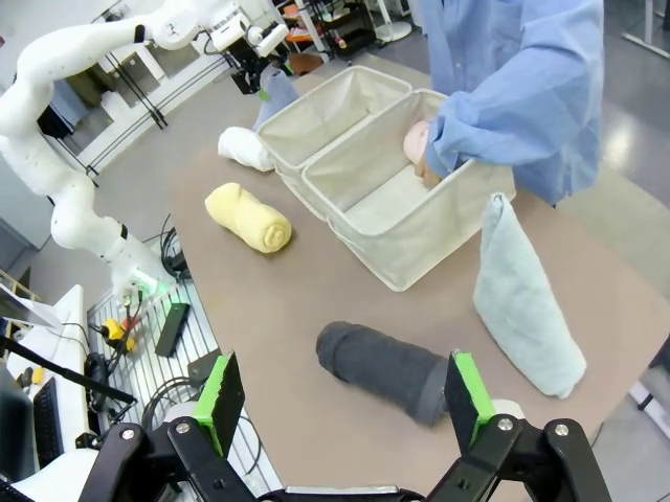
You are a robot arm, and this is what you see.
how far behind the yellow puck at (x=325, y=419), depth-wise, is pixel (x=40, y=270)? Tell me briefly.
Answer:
This image doesn't seem to have a yellow puck in it.
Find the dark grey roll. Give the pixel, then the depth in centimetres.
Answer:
(x=382, y=368), 45.3 centimetres
